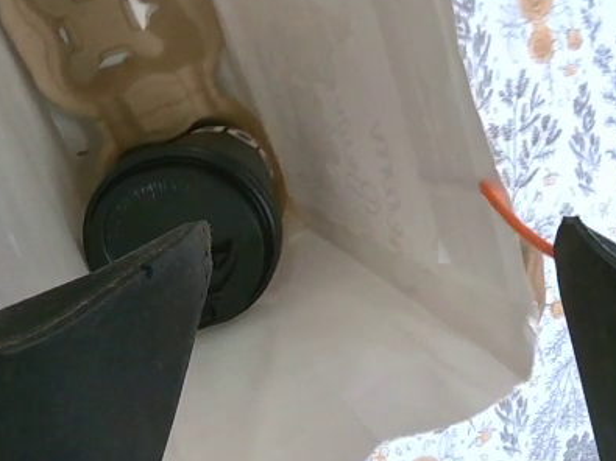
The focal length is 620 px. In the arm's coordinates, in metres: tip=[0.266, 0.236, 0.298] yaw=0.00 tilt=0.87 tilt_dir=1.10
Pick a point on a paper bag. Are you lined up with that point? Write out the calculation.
Paper bag: pixel (343, 87)
Going straight down, the gripper lands at: (236, 165)
Offset right in the image: about 0.040 m
Offset up in the image: about 0.035 m
Image right, in the arm's axes = (cos(yaw), sin(yaw)) = (cos(0.00), sin(0.00)) = (1.000, 0.000)
Image up, in the arm's axes = (-sin(yaw), cos(yaw)) = (0.000, 1.000)
Move = offset right * image right + offset up * image up = 0.040 * (1.000, 0.000) + 0.035 * (0.000, 1.000) = (0.040, 0.035) m
New position = tip + move = (0.266, 0.236) + (0.040, 0.035) = (0.306, 0.271) m
Distance to move = sqrt(0.040^2 + 0.035^2) = 0.053 m
Lined up (within 0.02 m)? 0.053 >= 0.02, so no
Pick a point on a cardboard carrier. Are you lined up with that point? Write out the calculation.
Cardboard carrier: pixel (108, 11)
Going straight down, the gripper lands at: (236, 165)
Offset right in the image: about -0.044 m
Offset up in the image: about 0.076 m
Image right, in the arm's axes = (cos(yaw), sin(yaw)) = (cos(0.00), sin(0.00)) = (1.000, 0.000)
Image up, in the arm's axes = (-sin(yaw), cos(yaw)) = (0.000, 1.000)
Move = offset right * image right + offset up * image up = -0.044 * (1.000, 0.000) + 0.076 * (0.000, 1.000) = (-0.044, 0.076) m
New position = tip + move = (0.266, 0.236) + (-0.044, 0.076) = (0.222, 0.312) m
Distance to move = sqrt((-0.044)^2 + 0.076^2) = 0.088 m
Lined up (within 0.02 m)? 0.088 >= 0.02, so no
